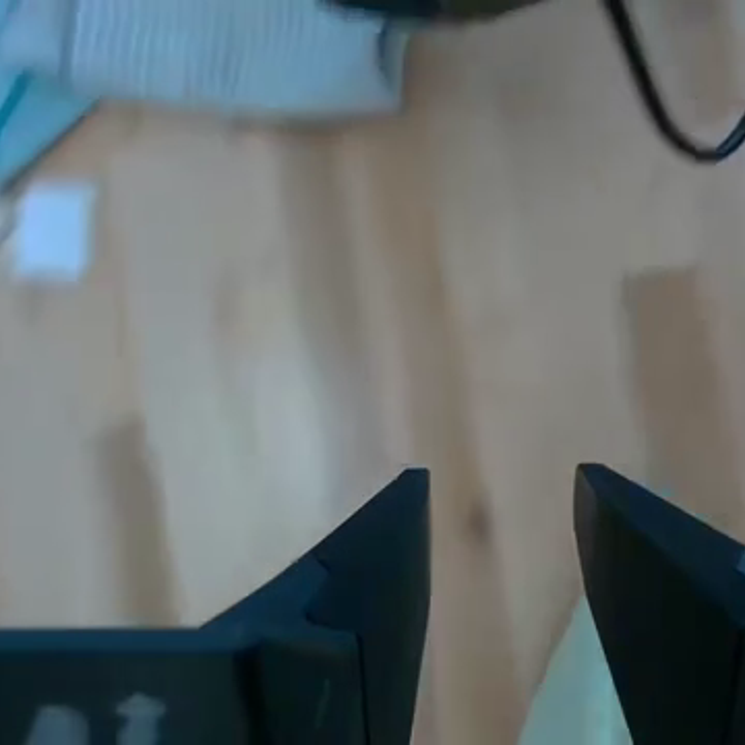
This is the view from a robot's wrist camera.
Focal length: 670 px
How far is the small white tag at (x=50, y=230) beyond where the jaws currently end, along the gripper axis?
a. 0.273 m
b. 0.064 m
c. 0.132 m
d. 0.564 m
a. 0.273 m
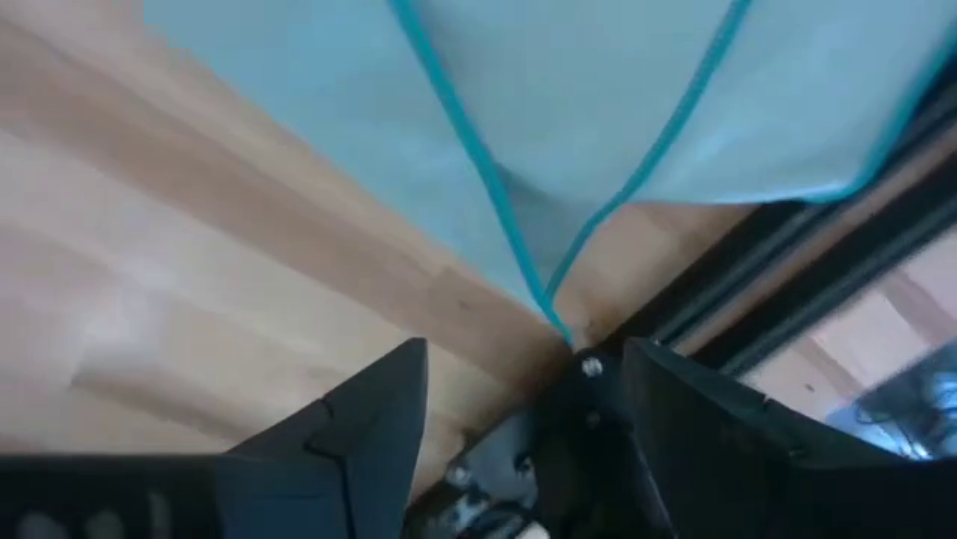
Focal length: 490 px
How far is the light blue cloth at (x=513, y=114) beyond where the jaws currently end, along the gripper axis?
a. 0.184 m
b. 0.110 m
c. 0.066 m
b. 0.110 m
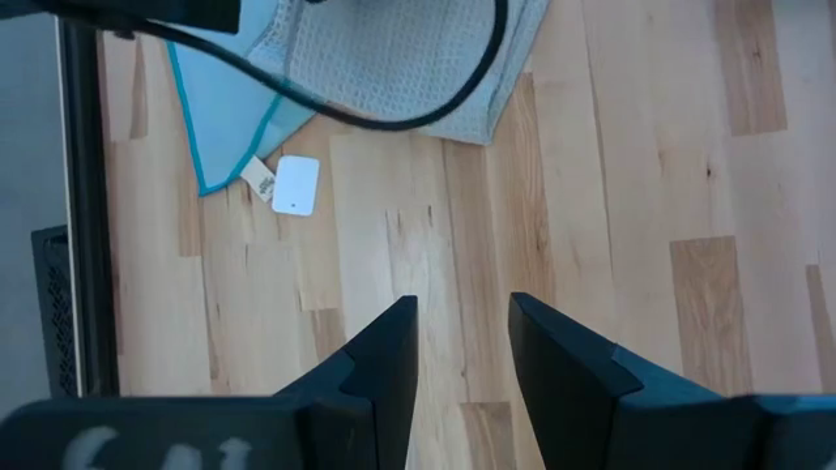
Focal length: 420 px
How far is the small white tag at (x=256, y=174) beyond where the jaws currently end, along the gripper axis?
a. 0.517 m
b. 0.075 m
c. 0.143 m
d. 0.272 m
d. 0.272 m
